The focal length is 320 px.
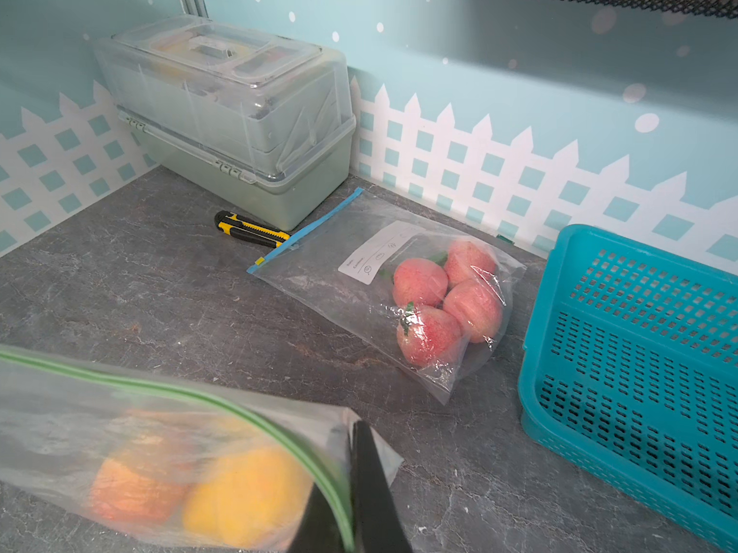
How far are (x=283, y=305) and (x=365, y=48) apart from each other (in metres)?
0.415

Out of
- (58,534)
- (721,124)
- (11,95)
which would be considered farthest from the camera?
(11,95)

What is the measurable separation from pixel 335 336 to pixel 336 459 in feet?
1.186

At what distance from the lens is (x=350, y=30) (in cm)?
52.3

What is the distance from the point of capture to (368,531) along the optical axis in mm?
62

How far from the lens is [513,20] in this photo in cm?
41.3

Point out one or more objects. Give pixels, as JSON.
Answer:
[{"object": "clear-lidded box", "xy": [234, 115]}]

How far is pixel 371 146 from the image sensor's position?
640mm

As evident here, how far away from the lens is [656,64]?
0.374 metres

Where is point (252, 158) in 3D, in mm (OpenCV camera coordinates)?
(-167, -156, 446)

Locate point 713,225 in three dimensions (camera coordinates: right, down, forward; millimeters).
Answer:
(434, -61, 437)

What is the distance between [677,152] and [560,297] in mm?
205

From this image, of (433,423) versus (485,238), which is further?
(485,238)

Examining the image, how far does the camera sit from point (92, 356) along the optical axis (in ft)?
1.325

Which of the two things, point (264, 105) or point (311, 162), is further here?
point (311, 162)

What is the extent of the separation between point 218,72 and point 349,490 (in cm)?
50.4

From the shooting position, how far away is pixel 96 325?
0.431m

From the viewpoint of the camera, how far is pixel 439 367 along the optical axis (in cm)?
36.4
